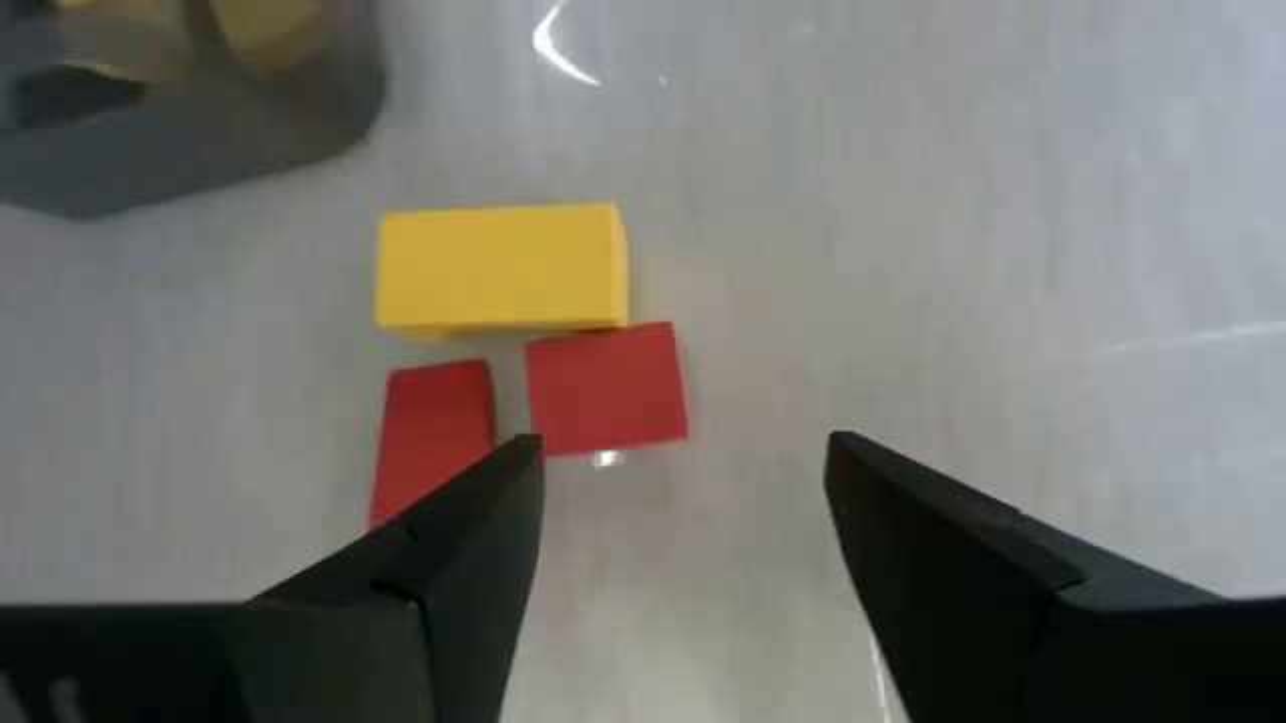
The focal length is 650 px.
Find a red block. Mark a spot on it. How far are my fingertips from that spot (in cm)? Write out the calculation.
Where the fingertips would meet: pixel (702, 465), depth ≈ 10.9 cm
Red block: pixel (605, 380), depth ≈ 17.1 cm
Forward = object depth - fingertip depth = 17.1 - 10.9 = 6.2 cm
Right of the fingertips ≈ -1.9 cm
Down from the fingertips ≈ -1.2 cm
Straight-line distance = √(forward² + right² + down²) = √(6.2² + (-1.9)² + (-1.2)²) = 6.6 cm
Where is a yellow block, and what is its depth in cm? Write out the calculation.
Position in the image: (485, 268)
Edge pixels: (498, 210), (503, 326)
Apparent size = √((503 - 498)² + (326 - 210)²) = 116 px
Actual size ≈ 3.0 cm
Depth = focal length · actual size / apparent size = 650 · 3.0 / 116 = 16.8 cm
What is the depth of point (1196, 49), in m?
0.194
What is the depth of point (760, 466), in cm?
18.8
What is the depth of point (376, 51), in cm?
22.1
